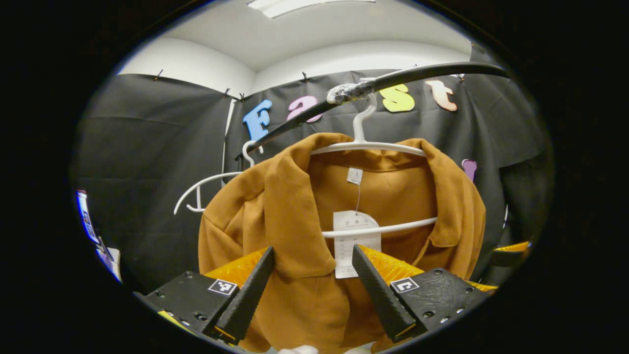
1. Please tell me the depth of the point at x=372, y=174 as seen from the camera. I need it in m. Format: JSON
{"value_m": 0.159}
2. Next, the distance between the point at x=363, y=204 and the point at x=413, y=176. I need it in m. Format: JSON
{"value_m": 0.066}
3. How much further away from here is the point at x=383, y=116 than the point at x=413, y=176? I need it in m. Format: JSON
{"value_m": 0.520}
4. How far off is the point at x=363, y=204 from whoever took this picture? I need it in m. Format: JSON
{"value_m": 0.154}
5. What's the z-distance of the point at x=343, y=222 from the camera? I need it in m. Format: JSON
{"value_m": 0.154}
